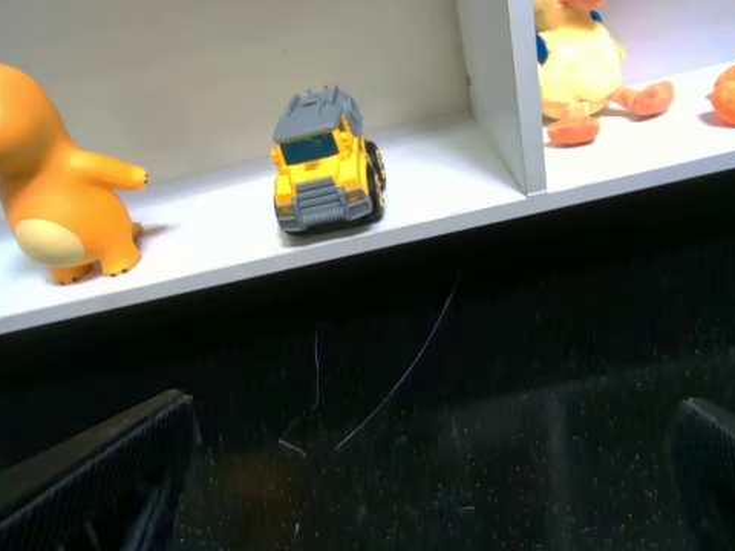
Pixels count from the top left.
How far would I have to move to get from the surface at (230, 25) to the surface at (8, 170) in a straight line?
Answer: 210 millimetres
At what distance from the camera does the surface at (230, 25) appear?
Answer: 416 millimetres
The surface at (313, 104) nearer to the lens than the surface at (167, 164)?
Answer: Yes
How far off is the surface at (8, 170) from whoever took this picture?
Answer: 296 millimetres
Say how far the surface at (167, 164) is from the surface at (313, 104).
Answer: 234 millimetres
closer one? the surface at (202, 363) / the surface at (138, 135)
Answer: The surface at (202, 363)
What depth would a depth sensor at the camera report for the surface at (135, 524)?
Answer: 88 millimetres
